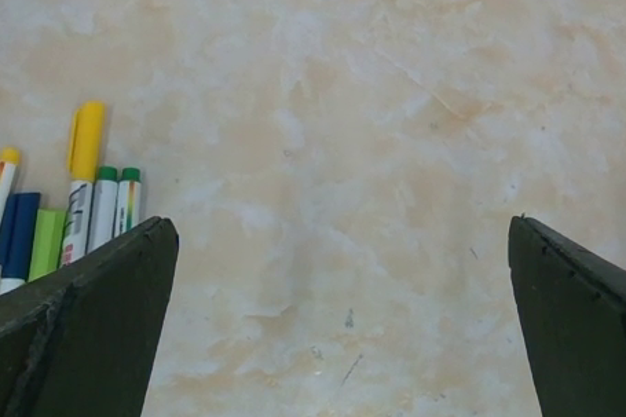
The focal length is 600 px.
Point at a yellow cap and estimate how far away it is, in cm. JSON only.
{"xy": [88, 114], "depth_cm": 29.9}
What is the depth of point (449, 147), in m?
0.380
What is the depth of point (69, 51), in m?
0.313
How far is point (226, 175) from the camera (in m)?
0.323
